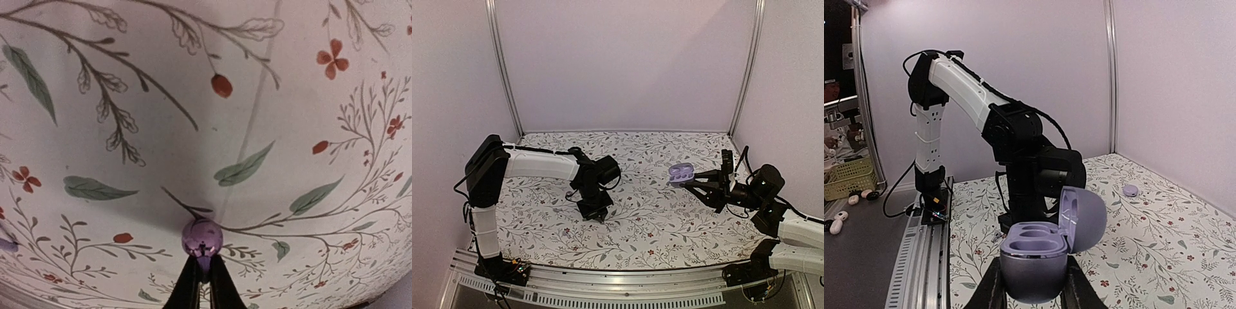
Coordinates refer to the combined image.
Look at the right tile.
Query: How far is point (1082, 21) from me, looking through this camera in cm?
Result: 78.8 centimeters
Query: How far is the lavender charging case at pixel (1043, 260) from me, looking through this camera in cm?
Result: 7.1 centimeters
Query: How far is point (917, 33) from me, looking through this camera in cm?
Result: 63.0 centimeters
